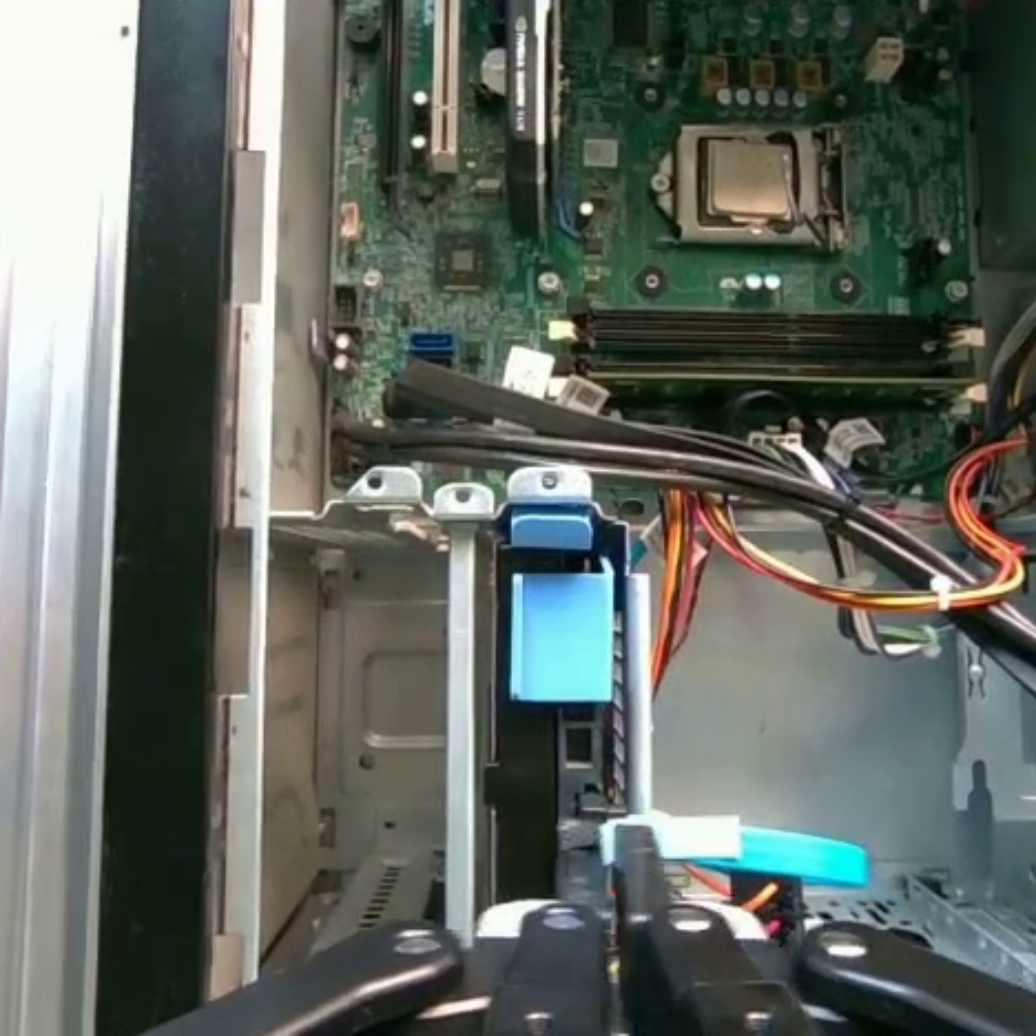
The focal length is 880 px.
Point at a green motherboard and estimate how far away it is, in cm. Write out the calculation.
Position in the image: (831, 71)
Opposite edges: (339, 194), (966, 194)
Size in pixels = 966 - 339 = 627 px
True size: about 24.3 cm
Depth = focal length * true size / size in pixels = 880 * 24.3 / 627 = 34.1 cm
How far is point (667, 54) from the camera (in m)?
0.34
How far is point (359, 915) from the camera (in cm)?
25.9
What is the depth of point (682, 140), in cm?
33.3
